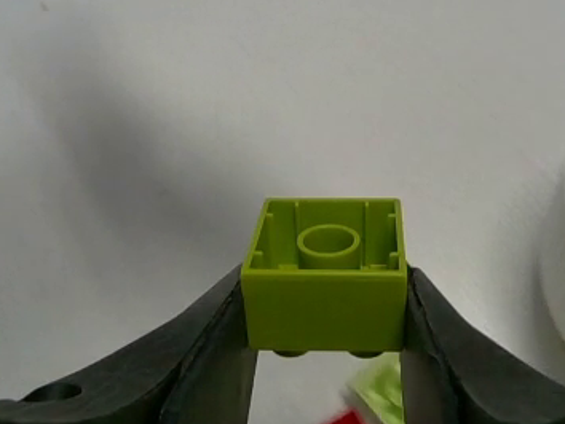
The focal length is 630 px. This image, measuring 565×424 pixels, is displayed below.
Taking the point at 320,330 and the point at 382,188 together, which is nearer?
the point at 320,330

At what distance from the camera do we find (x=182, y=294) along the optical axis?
13.45 inches

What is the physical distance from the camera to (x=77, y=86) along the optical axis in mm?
425

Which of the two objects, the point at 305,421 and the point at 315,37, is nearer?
the point at 305,421

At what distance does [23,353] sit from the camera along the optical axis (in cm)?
34.1

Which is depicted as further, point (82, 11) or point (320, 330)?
point (82, 11)

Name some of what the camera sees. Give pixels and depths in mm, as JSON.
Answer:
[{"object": "lime lego", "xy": [324, 259], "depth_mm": 131}]

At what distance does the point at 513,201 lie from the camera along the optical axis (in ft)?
1.094

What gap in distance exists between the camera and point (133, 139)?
397 millimetres

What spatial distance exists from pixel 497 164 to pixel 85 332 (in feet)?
0.795

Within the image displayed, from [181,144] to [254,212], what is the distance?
0.069 m

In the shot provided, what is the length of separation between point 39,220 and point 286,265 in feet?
0.892

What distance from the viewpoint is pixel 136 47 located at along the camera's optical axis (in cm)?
43.4

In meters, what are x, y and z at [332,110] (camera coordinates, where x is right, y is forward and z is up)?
(0.031, 0.383, 0.062)

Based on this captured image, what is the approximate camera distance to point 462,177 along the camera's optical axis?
346 millimetres

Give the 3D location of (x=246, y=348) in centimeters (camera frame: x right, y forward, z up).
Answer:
(-0.7, 12.8, -2.7)

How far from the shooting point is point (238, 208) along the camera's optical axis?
1.186ft

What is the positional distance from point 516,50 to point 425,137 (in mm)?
89
